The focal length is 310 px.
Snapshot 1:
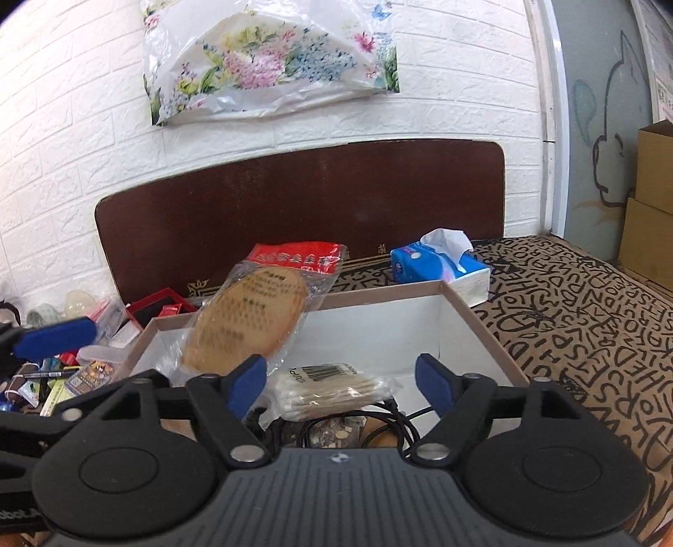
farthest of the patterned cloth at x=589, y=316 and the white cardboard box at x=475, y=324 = the patterned cloth
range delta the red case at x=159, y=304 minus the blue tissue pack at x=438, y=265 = 0.09 metres
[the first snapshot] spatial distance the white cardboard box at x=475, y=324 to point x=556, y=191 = 0.69 metres
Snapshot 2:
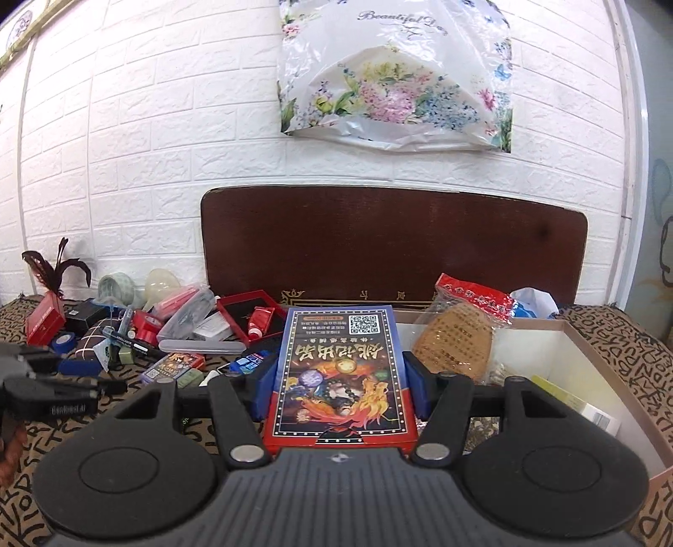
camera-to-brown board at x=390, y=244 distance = 0.57 metres
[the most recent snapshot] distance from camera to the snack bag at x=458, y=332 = 0.30 metres
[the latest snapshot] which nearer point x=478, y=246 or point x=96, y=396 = point x=96, y=396
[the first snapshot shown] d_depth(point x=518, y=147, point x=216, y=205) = 0.12 metres
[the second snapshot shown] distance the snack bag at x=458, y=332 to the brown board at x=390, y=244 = 0.29 metres
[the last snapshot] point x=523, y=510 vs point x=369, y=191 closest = point x=523, y=510
